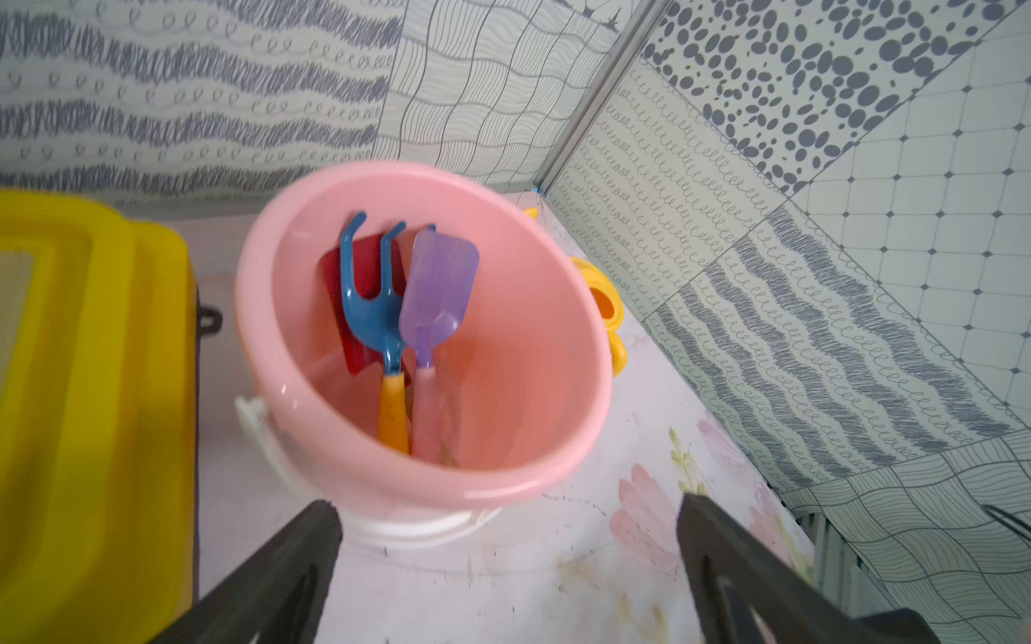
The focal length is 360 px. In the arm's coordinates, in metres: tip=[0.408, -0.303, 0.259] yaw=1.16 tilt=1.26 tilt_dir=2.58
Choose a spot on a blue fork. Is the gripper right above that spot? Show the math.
Blue fork: at (374, 307)
Where the gripper would land: (364, 616)
Error right in the image ≈ -0.053 m (measured parallel to the ground, though from here the point appears right of the landing spot)
Error up in the image ≈ 0.152 m
Image right, in the arm's axes = (cos(yaw), sin(yaw)) = (cos(1.16), sin(1.16)) = (0.399, 0.917)
Image up, in the arm's axes = (-sin(yaw), cos(yaw)) = (-0.917, 0.399)
Move = error right · image right + error up · image up = -0.053 · (0.399, 0.917) + 0.152 · (-0.917, 0.399) = (-0.161, 0.012) m
Goal = tip + move = (0.408, -0.303) + (-0.161, 0.012) = (0.247, -0.291) m
Distance to move = √((-0.161)² + 0.012²) = 0.161 m
Lined up (within 0.02 m)? 0.161 ≥ 0.02, so no
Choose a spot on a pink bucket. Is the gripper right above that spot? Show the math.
Pink bucket: at (447, 485)
Where the gripper would land: (364, 616)
Error right in the image ≈ -0.002 m
Error up in the image ≈ 0.025 m
Image right, in the arm's axes = (cos(yaw), sin(yaw)) = (cos(1.16), sin(1.16)) = (0.399, 0.917)
Image up, in the arm's axes = (-sin(yaw), cos(yaw)) = (-0.917, 0.399)
Move = error right · image right + error up · image up = -0.002 · (0.399, 0.917) + 0.025 · (-0.917, 0.399) = (-0.024, 0.008) m
Goal = tip + move = (0.408, -0.303) + (-0.024, 0.008) = (0.384, -0.295) m
Distance to move = √((-0.024)² + 0.008²) = 0.025 m
Lined up (within 0.02 m)? 0.025 ≥ 0.02, so no
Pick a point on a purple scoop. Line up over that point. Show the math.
Purple scoop: at (440, 278)
Where the gripper would land: (364, 616)
Error right in the image ≈ -0.014 m (measured parallel to the ground, though from here the point appears right of the landing spot)
Error up in the image ≈ 0.182 m
Image right, in the arm's axes = (cos(yaw), sin(yaw)) = (cos(1.16), sin(1.16)) = (0.399, 0.917)
Image up, in the arm's axes = (-sin(yaw), cos(yaw)) = (-0.917, 0.399)
Move = error right · image right + error up · image up = -0.014 · (0.399, 0.917) + 0.182 · (-0.917, 0.399) = (-0.172, 0.060) m
Goal = tip + move = (0.408, -0.303) + (-0.172, 0.060) = (0.236, -0.243) m
Distance to move = √((-0.172)² + 0.060²) = 0.182 m
Lined up before the move (within 0.02 m)? 0.182 ≥ 0.02, so no
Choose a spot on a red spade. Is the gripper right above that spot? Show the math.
Red spade: at (362, 262)
Where the gripper would land: (364, 616)
Error right in the image ≈ -0.069 m
Error up in the image ≈ 0.173 m
Image right, in the arm's axes = (cos(yaw), sin(yaw)) = (cos(1.16), sin(1.16)) = (0.399, 0.917)
Image up, in the arm's axes = (-sin(yaw), cos(yaw)) = (-0.917, 0.399)
Move = error right · image right + error up · image up = -0.069 · (0.399, 0.917) + 0.173 · (-0.917, 0.399) = (-0.186, 0.006) m
Goal = tip + move = (0.408, -0.303) + (-0.186, 0.006) = (0.222, -0.297) m
Distance to move = √((-0.186)² + 0.006²) = 0.186 m
Lined up (within 0.02 m)? 0.186 ≥ 0.02, so no
